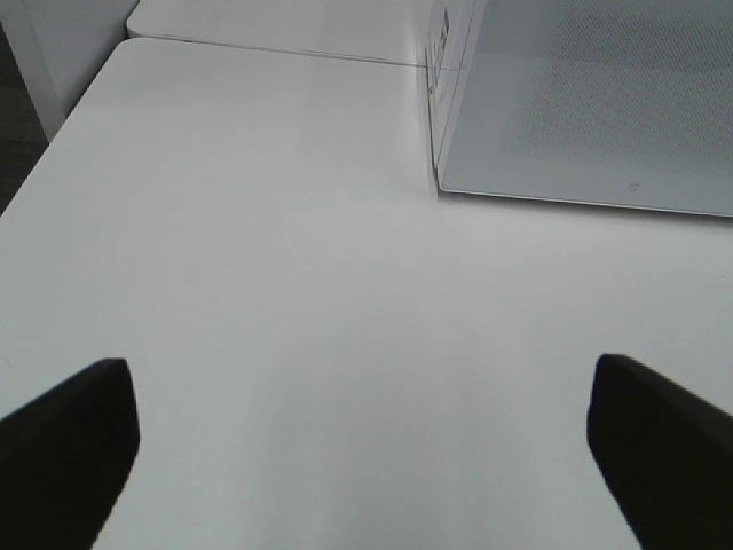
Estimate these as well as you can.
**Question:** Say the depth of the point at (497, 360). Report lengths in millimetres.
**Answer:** About 412 millimetres

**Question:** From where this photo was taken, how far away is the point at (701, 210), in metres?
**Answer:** About 0.528 metres

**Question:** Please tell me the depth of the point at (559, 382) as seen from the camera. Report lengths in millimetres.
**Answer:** About 405 millimetres

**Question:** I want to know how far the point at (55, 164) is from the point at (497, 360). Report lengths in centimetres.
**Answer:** About 42.5 centimetres

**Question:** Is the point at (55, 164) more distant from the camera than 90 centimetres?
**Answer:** No

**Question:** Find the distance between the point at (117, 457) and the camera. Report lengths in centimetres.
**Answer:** About 11.1 centimetres

